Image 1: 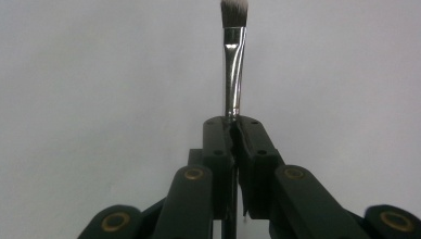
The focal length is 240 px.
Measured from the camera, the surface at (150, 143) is 14 cm away.
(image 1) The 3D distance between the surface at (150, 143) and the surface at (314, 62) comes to 13 cm.
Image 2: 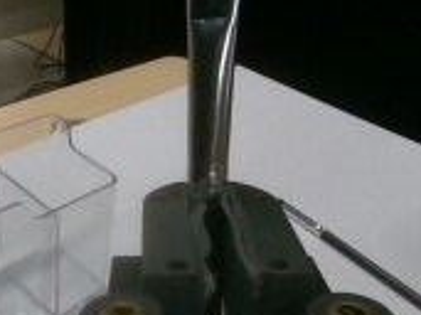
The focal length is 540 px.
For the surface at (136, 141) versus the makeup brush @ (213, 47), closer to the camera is the makeup brush @ (213, 47).
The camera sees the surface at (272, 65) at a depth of 131 cm.
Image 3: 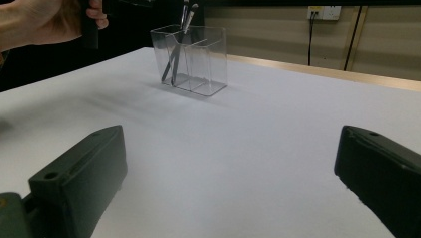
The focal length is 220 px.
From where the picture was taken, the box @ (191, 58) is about 35 cm away.
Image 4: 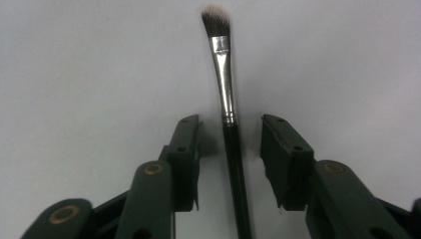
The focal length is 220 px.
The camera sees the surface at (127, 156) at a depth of 11 cm.
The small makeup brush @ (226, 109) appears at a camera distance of 10 cm.
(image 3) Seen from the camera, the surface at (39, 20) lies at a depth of 30 cm.
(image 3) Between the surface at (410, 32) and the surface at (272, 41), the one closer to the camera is the surface at (410, 32).
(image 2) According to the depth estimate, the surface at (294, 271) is 8 cm from the camera.
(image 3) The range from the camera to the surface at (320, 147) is 24 cm.
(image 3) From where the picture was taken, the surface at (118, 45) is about 102 cm away.
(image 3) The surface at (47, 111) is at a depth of 37 cm.
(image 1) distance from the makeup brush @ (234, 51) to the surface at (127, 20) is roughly 9 cm
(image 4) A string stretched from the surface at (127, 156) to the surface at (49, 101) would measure 5 cm.
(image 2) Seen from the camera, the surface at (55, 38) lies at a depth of 209 cm.
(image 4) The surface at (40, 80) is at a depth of 10 cm.
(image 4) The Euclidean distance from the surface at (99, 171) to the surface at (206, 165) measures 5 cm.
